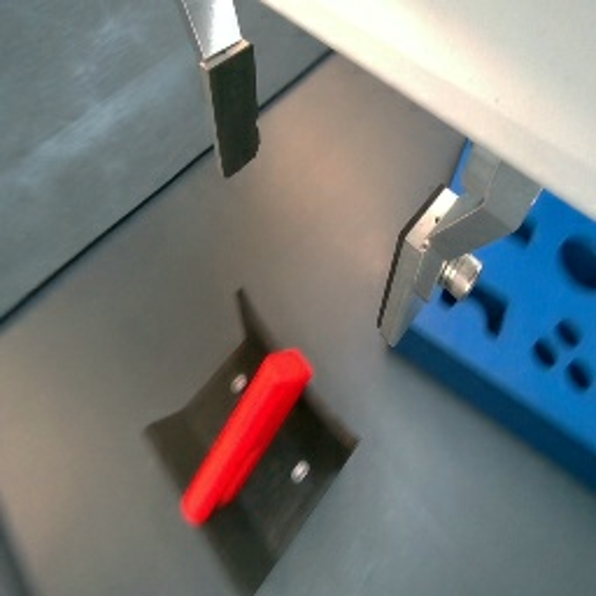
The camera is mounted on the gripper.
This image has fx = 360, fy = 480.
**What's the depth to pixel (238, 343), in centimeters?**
33.8 centimeters from the camera.

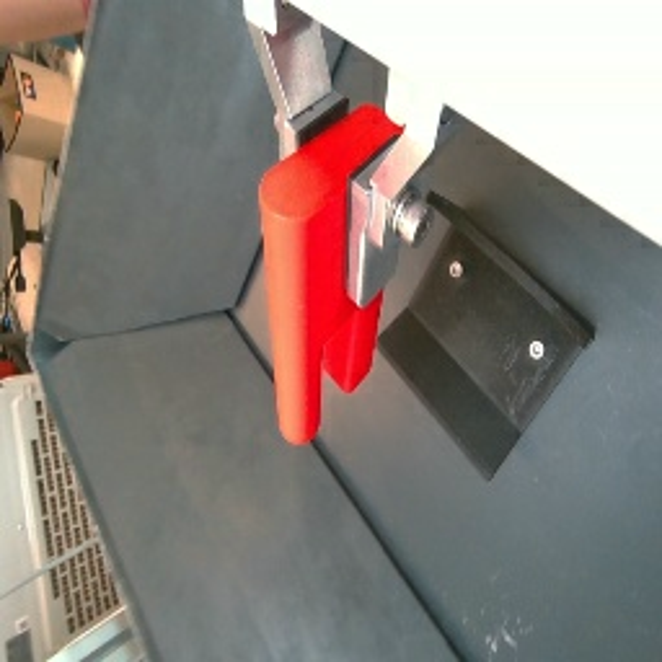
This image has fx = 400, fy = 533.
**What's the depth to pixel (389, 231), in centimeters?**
11.2 centimeters from the camera.

